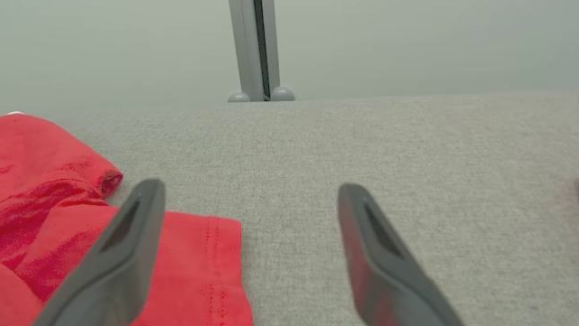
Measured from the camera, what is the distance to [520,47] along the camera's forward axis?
657 mm

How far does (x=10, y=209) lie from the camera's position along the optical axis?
0.772 ft

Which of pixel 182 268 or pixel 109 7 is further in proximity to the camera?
pixel 109 7

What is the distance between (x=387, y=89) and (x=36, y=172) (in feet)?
1.802

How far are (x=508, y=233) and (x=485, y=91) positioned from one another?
510mm

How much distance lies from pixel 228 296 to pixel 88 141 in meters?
0.235

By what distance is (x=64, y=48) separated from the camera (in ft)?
2.257

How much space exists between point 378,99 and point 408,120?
0.191 ft

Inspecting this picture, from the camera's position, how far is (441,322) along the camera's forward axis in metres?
0.070

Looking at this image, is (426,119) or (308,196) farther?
(426,119)

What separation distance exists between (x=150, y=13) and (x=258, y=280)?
0.554 metres

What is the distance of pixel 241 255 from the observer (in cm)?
23.5

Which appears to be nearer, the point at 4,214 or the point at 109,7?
the point at 4,214

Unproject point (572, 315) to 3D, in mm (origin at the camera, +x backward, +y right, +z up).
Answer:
(-196, 122, -66)

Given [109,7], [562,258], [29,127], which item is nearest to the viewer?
[562,258]

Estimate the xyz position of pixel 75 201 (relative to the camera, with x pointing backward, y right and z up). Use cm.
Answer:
(-24.7, -12.5, -2.2)

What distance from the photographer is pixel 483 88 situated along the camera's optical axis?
0.693 metres

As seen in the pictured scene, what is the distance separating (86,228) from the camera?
0.703ft

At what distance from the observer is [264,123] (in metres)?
0.373

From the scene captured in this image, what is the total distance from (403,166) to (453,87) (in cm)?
44.8

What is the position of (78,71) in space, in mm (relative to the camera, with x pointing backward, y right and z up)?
(-709, -353, 153)

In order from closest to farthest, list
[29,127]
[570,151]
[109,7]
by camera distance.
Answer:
[570,151] < [29,127] < [109,7]

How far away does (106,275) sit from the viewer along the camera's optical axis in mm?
74
